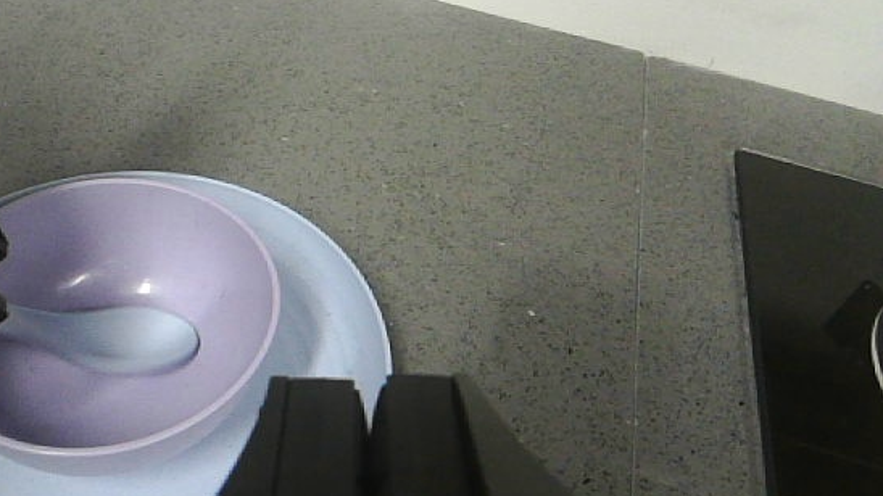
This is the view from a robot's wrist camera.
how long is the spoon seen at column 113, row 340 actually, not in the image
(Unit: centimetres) roughly 7.7 cm
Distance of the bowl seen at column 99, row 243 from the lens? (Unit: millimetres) roughly 357 mm
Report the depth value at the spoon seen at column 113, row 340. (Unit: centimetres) roughly 34.3 cm
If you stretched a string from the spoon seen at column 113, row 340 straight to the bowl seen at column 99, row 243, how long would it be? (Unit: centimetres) roughly 4.5 cm
